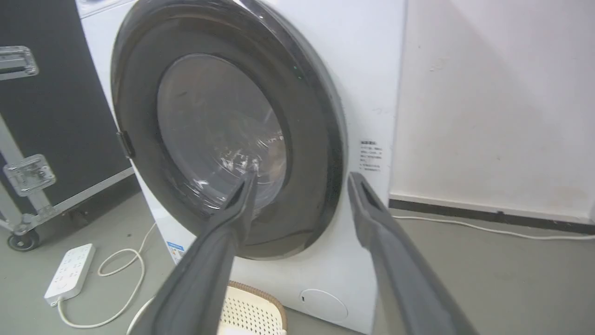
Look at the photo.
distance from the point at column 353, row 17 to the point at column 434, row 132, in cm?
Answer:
Around 63.9 cm
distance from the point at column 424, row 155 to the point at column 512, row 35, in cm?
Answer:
Around 40.2 cm
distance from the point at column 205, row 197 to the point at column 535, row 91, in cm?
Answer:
Around 94.7 cm
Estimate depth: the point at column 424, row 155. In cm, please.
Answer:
Around 83.1 cm
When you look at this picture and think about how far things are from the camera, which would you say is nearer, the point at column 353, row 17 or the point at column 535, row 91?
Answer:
The point at column 353, row 17
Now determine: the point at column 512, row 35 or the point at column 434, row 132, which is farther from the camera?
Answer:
The point at column 434, row 132
